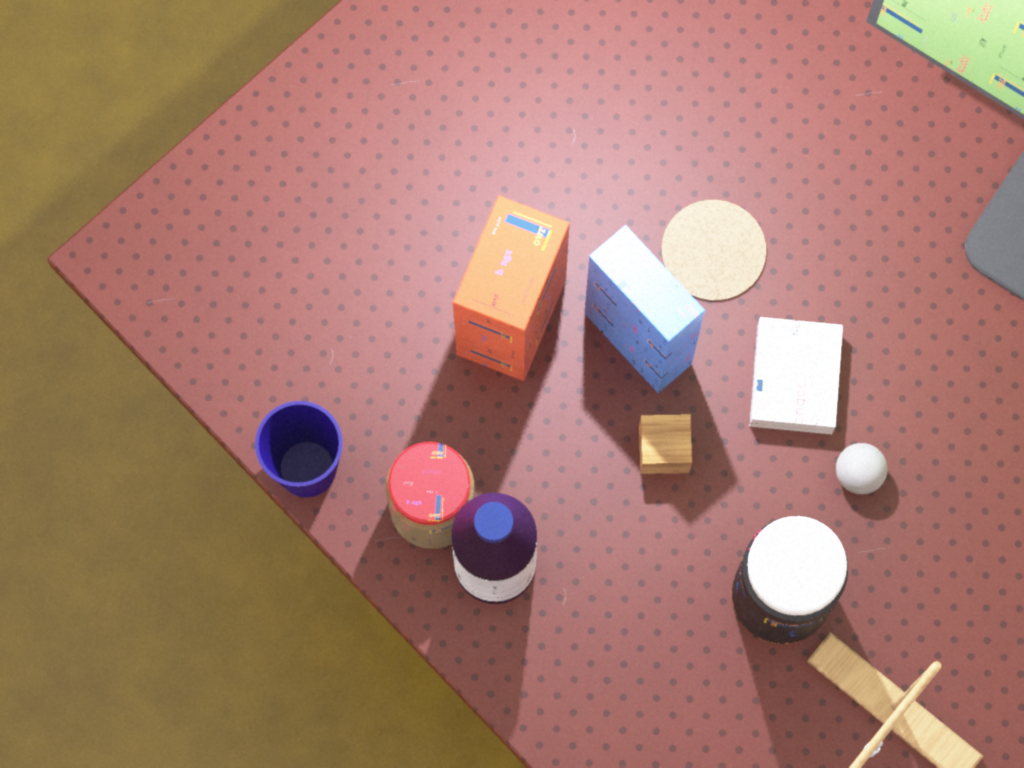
- more distant of the jar at (x=428, y=493) / the point at (x=121, y=681): the point at (x=121, y=681)
- measured depth of the bottle at (x=494, y=548): 7.2 ft
- lens-to-block at (x=665, y=444) distance: 7.7 ft
- the point at (x=819, y=445) camera depth: 7.8 ft
- the point at (x=809, y=425) observed depth: 7.8 ft
